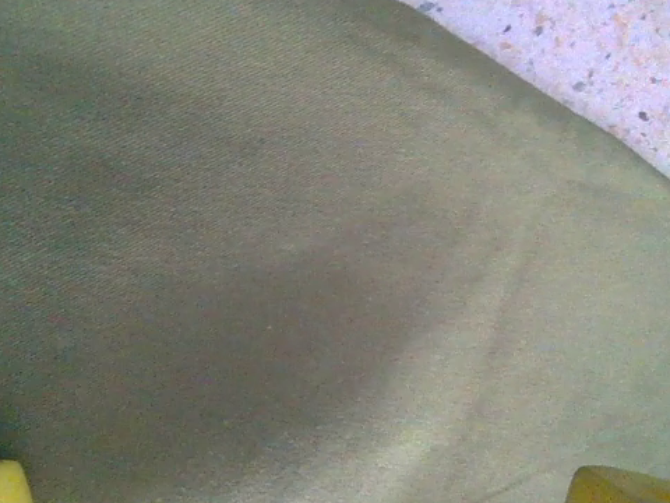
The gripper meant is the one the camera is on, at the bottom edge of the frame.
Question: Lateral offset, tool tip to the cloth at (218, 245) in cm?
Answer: 1.6 centimetres left

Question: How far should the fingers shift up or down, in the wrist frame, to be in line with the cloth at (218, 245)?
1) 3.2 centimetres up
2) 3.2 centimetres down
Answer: 1)

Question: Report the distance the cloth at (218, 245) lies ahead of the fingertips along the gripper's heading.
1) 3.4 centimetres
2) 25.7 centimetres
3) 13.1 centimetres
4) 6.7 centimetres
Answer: 1)

